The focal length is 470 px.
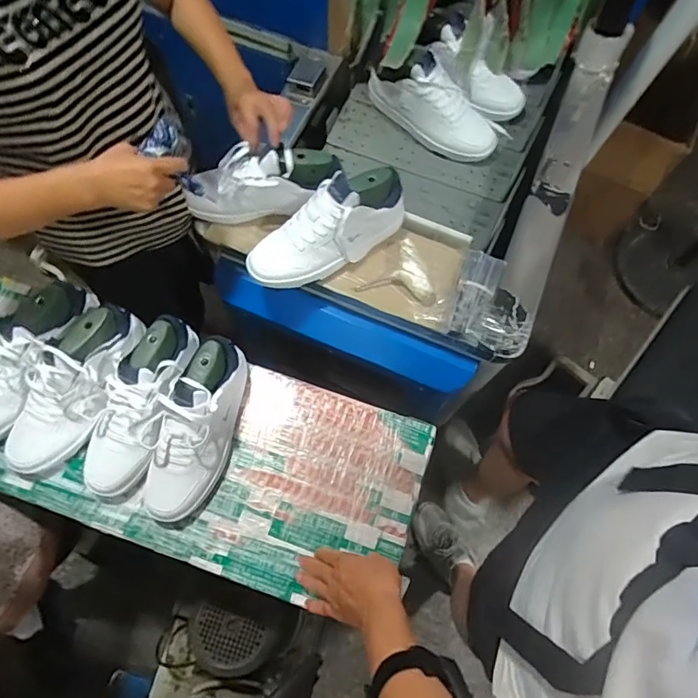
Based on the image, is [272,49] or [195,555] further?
[272,49]

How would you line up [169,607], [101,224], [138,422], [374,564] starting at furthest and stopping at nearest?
[169,607] → [101,224] → [138,422] → [374,564]

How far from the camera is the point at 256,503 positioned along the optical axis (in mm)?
725

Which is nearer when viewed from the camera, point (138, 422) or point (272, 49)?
point (138, 422)

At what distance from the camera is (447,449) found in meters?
1.274

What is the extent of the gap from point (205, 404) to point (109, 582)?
954 mm

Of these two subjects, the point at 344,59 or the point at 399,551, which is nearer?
the point at 399,551

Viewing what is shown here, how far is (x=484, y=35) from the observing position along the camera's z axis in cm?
91.5

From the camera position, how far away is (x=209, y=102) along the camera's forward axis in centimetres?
126.5

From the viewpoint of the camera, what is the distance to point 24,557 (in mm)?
766

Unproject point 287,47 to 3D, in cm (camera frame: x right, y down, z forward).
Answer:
(-13.0, -63.7, 100.3)

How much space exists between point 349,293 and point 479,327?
0.216 m

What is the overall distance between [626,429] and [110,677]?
1.278m

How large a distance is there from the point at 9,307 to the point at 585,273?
1.626m

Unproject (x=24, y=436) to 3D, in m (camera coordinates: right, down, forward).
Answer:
(-0.474, 0.128, 0.691)

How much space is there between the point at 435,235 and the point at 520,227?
0.684 ft

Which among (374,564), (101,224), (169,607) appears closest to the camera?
(374,564)

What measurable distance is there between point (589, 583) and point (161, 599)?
1.248m

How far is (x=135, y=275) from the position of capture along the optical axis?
1085mm

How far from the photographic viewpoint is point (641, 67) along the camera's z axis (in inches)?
42.04

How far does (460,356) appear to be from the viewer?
80.4 centimetres

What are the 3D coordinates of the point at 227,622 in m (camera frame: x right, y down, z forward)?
(-0.219, 0.494, 0.857)

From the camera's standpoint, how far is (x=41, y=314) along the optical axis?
2.321 ft
